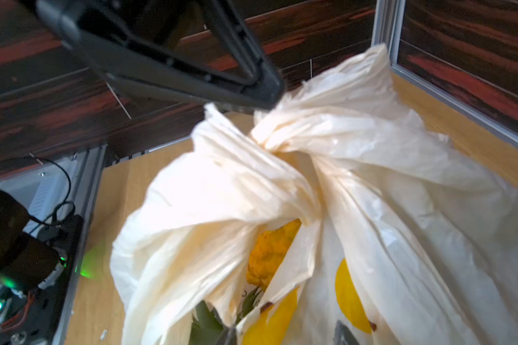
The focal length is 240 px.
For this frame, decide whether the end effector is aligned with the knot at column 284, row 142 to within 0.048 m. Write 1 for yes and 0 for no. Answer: 0
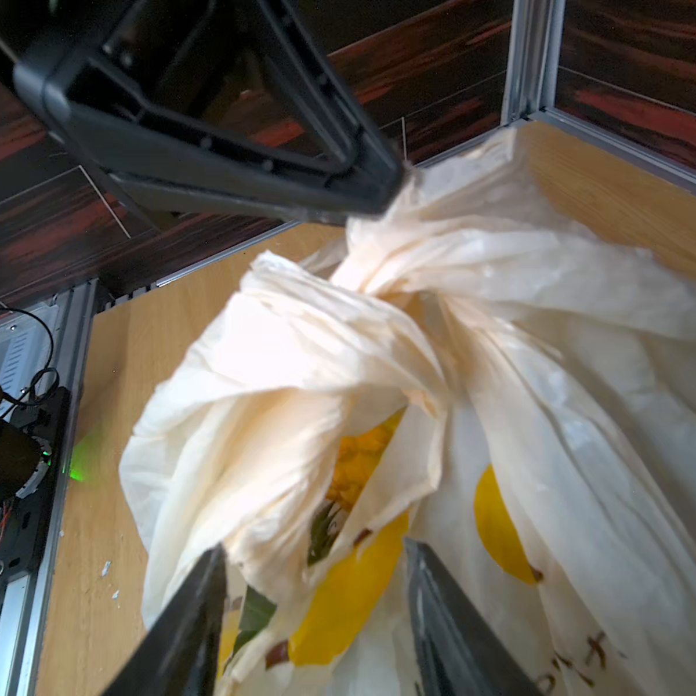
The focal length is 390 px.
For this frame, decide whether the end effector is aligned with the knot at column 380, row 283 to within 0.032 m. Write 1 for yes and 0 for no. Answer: 0
